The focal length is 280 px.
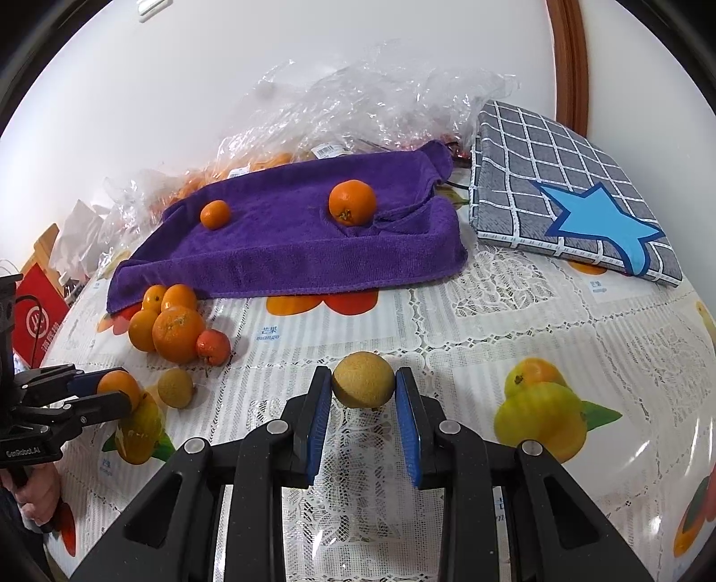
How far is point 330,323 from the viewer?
0.18m

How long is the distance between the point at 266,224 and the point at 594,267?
326mm

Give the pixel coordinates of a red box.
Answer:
(38,318)

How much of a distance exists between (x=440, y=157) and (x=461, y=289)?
202 mm

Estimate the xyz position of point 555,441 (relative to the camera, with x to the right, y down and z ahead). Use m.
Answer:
(0.093, 0.066, 0.097)

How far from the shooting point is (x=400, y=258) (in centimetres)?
17.0

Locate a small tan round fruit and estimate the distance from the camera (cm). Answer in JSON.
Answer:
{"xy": [364, 378], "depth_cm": 11.0}

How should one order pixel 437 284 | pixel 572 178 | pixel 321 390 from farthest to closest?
pixel 572 178
pixel 437 284
pixel 321 390

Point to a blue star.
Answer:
[597, 213]

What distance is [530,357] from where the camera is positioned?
0.442 ft

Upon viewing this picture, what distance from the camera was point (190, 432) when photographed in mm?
129

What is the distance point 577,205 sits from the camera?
20.4 cm

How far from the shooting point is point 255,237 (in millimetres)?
266

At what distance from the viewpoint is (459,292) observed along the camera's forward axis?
178mm

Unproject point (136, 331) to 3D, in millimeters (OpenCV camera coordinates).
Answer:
(-181, 22, 165)

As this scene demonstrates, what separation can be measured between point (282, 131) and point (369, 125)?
15.8cm

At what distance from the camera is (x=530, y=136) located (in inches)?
10.75

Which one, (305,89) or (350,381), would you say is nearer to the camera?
(350,381)

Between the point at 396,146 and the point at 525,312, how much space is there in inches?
11.80

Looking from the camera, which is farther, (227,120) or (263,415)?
(227,120)
